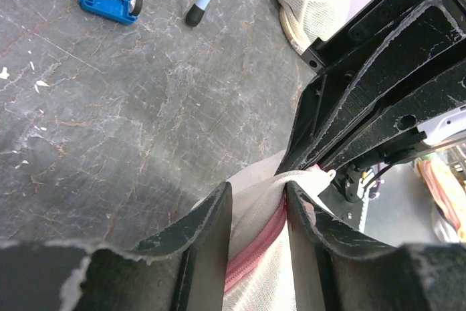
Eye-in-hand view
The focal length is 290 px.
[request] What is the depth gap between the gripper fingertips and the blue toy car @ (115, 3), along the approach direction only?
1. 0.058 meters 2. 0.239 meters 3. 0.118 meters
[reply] 2
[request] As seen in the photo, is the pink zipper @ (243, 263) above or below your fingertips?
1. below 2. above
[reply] 1
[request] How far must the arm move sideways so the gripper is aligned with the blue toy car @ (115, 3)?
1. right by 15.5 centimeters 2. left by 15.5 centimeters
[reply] 2
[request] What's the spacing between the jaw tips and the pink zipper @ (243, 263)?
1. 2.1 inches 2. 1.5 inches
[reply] 2
